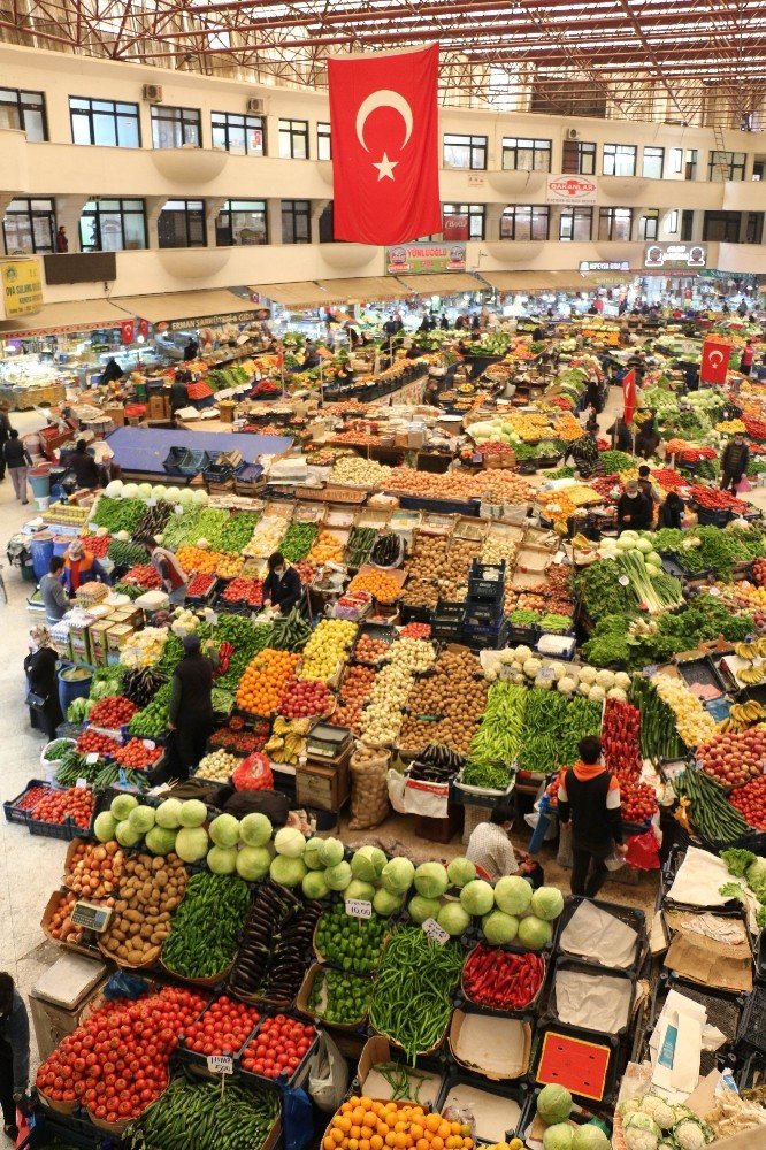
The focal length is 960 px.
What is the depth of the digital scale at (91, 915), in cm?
492.6
